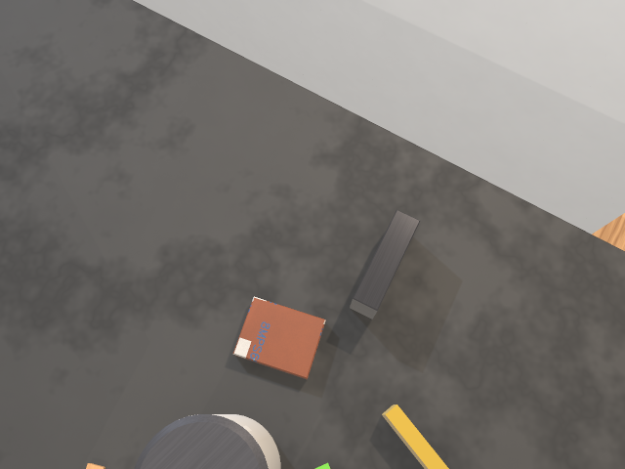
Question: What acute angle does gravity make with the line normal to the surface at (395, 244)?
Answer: 0 deg

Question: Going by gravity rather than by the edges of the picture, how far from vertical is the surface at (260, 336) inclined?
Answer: 90 deg

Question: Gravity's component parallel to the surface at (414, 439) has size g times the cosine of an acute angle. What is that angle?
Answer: 89 deg

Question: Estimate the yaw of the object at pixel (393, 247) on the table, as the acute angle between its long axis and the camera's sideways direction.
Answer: 63 deg

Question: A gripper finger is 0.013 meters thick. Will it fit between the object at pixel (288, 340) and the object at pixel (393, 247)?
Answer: yes

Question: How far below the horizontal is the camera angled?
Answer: 71 deg

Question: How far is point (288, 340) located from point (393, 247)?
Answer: 0.104 meters

